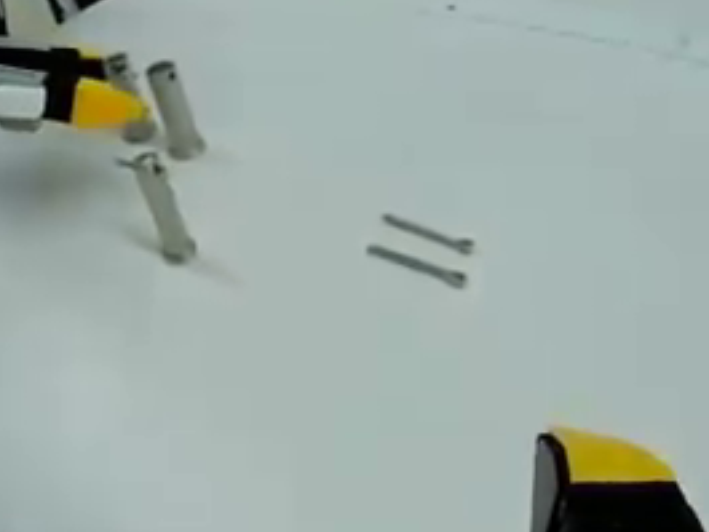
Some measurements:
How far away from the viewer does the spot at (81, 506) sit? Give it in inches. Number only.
7.7
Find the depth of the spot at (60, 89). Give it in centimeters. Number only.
29.9
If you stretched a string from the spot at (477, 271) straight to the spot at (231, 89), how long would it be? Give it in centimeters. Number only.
25.7
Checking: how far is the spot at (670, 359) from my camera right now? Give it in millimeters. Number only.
224
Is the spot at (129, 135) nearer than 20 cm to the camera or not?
Nope.
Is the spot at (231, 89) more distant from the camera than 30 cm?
Yep.
